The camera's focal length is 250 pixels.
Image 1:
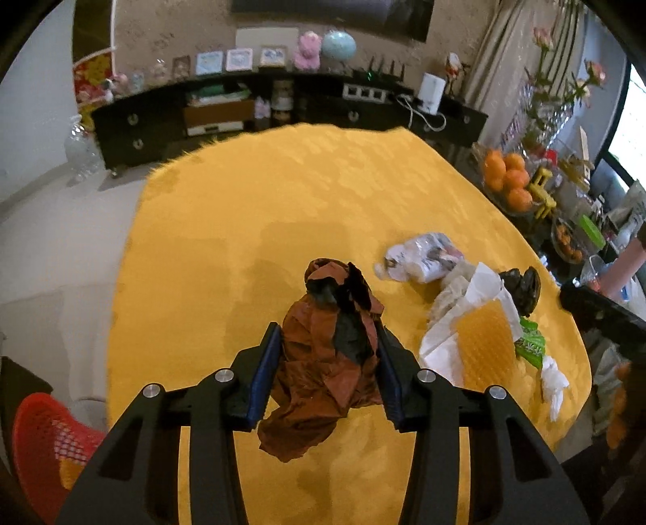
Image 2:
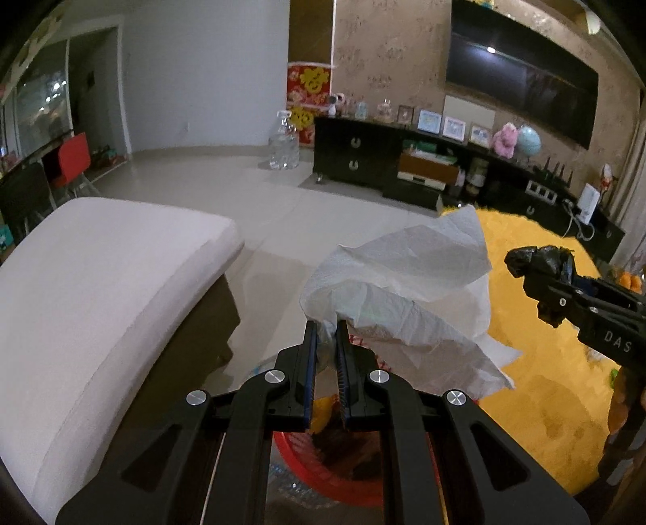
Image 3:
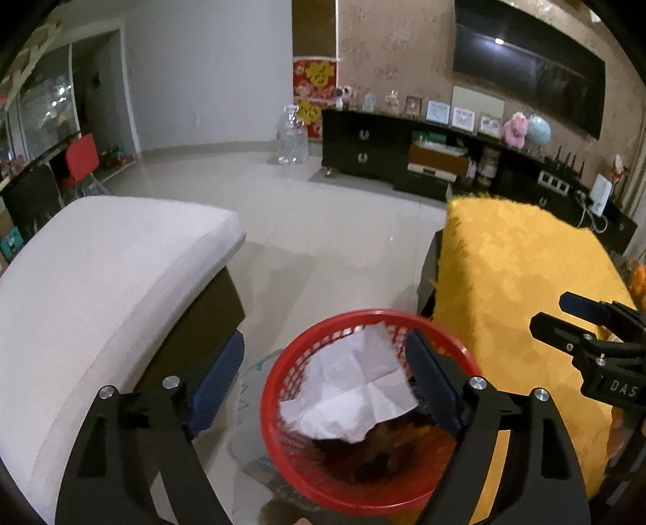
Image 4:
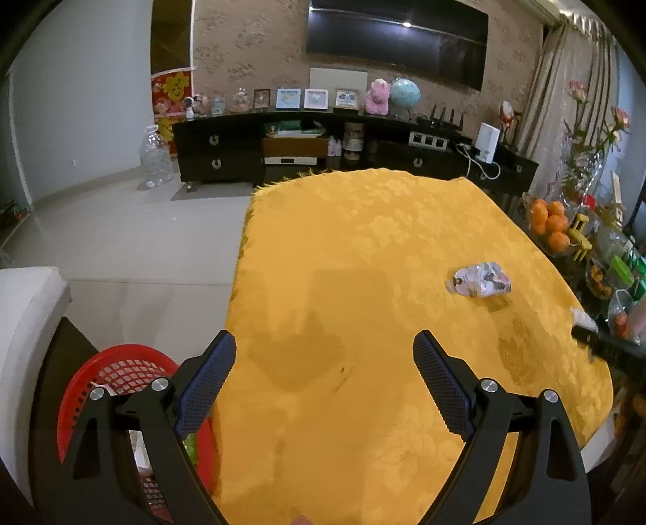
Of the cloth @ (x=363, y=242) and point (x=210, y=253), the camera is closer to the cloth @ (x=363, y=242).
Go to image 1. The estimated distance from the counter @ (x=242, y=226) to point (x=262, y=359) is 0.207 meters.
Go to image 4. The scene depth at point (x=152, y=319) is 0.663 meters.
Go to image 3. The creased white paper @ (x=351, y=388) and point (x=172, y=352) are 0.294 meters apart.
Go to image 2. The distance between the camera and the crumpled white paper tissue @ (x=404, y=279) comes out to 0.125 meters.
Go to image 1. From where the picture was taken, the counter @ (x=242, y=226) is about 0.265 meters away.
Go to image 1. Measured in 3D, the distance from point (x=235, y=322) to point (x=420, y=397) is 0.164 meters.
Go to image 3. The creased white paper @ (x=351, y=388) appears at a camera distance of 0.227 meters.
